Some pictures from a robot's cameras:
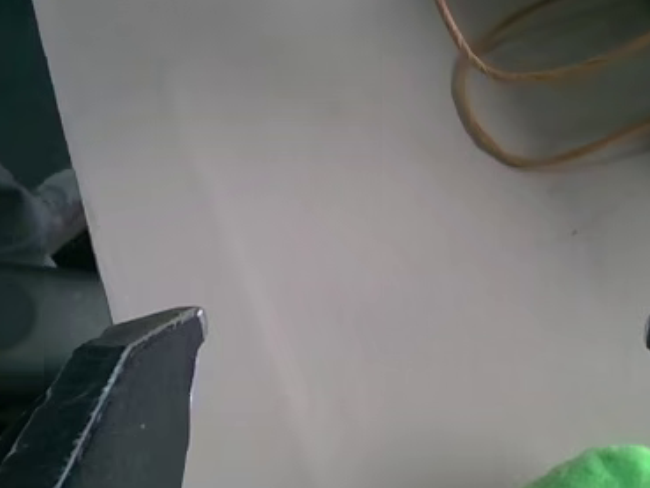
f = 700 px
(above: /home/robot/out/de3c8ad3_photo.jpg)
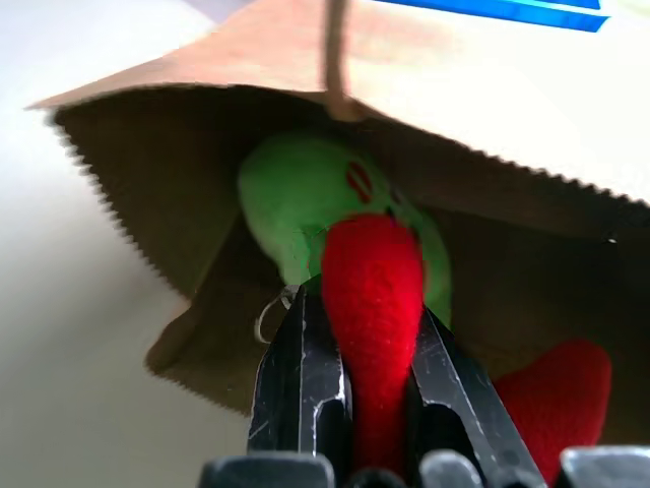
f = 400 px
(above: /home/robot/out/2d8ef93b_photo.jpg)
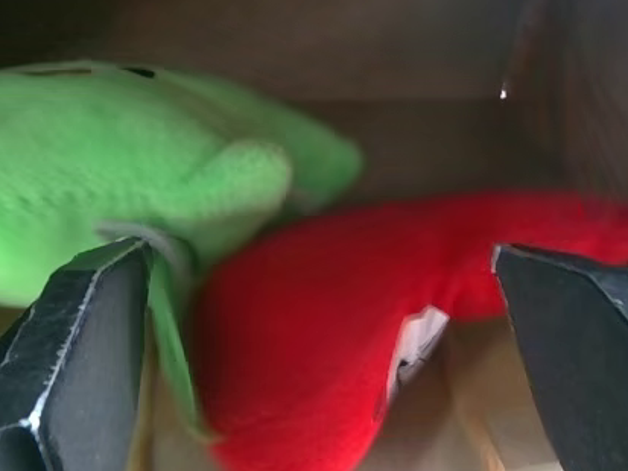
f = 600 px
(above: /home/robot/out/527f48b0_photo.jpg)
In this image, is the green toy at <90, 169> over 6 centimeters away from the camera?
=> Yes.
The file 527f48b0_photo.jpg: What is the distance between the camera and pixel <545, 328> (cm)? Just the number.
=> 9.3
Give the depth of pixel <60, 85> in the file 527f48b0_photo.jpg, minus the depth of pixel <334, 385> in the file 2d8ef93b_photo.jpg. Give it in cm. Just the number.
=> 7.0
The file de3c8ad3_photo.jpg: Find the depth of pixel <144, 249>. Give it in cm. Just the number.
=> 25.2
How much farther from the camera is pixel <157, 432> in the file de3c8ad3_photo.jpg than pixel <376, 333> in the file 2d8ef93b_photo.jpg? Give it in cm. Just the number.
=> 2.2
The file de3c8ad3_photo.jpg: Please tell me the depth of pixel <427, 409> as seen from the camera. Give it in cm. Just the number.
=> 20.9
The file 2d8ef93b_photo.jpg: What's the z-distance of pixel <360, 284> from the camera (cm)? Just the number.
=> 6.5
